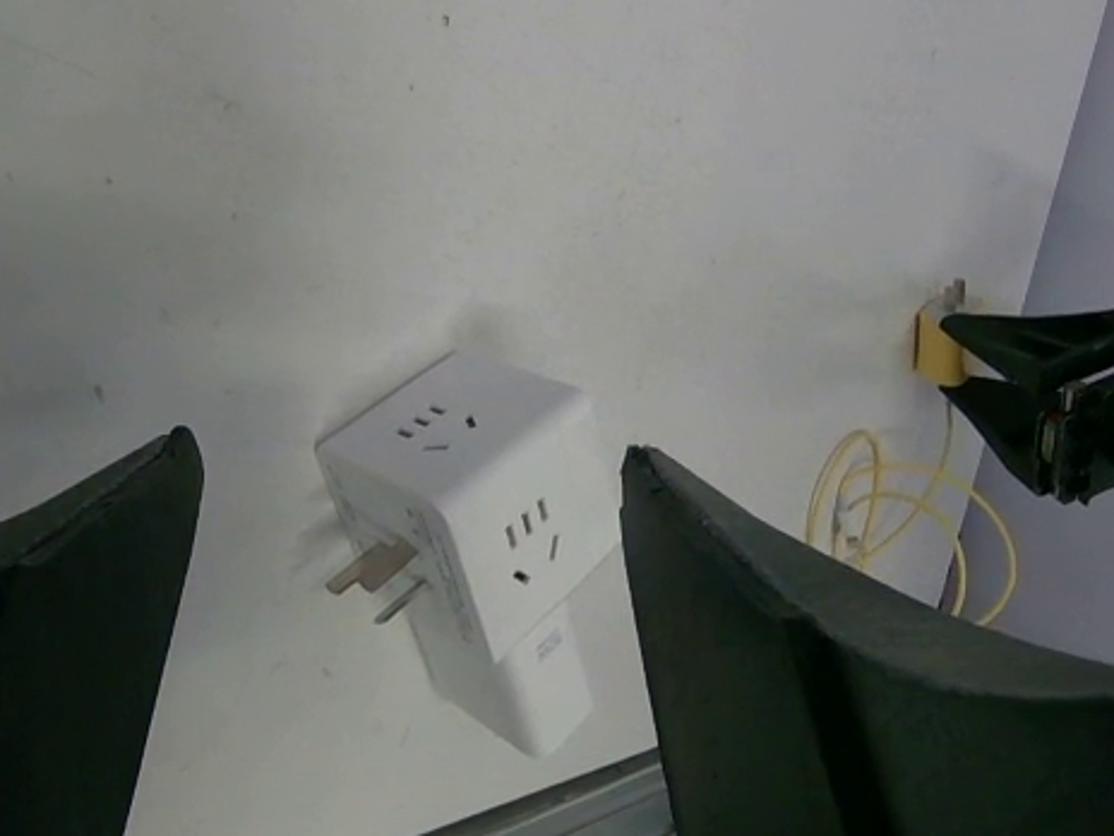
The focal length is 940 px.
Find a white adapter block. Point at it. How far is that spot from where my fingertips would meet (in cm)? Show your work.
Where the fingertips would meet: at (408, 461), depth ≈ 14.9 cm
White adapter block: at (474, 486), depth ≈ 24.2 cm
Ahead = object depth - fingertip depth = 24.2 - 14.9 = 9.3 cm
Right of the fingertips ≈ 1.3 cm
Down from the fingertips ≈ 1.7 cm
Straight-line distance = √(ahead² + right² + down²) = √(9.3² + 1.3² + 1.7²) = 9.5 cm
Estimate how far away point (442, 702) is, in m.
0.343
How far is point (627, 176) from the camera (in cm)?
34.5
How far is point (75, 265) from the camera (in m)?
0.217
